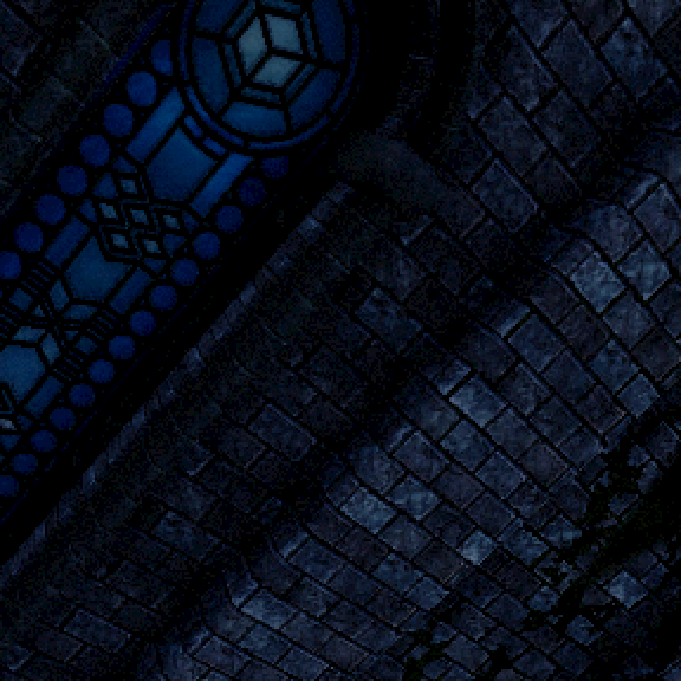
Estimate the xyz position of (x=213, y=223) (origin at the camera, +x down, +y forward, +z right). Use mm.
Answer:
(-550, 3724, -633)

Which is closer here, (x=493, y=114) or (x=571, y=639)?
(x=493, y=114)

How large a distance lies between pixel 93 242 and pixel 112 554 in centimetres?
156

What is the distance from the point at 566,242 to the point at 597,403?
838 millimetres

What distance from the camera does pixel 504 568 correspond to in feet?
15.2

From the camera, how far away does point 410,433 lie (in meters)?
3.67

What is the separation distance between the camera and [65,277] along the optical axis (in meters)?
3.56

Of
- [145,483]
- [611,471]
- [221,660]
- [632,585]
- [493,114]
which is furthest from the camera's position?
[632,585]

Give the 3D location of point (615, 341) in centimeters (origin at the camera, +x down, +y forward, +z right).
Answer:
(4, 386, 128)

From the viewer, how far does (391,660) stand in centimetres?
462

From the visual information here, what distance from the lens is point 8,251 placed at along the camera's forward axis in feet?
11.2

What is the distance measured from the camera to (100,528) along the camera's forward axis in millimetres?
3292

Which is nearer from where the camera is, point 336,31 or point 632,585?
point 336,31

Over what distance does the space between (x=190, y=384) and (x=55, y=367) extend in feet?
2.61

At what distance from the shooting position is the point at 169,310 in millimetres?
3796

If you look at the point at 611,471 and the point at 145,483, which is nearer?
the point at 145,483

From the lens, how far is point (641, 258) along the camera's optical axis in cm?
372

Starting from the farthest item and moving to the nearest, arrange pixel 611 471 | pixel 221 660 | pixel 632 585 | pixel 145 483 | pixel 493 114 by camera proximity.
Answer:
pixel 632 585 > pixel 611 471 > pixel 221 660 > pixel 493 114 > pixel 145 483

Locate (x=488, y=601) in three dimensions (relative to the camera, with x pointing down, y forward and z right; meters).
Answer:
(1.64, 4.69, 0.90)

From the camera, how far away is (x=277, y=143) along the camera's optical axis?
3.70m

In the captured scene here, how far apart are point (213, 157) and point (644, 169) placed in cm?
191

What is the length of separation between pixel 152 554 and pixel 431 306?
189 cm

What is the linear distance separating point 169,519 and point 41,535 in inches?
25.3
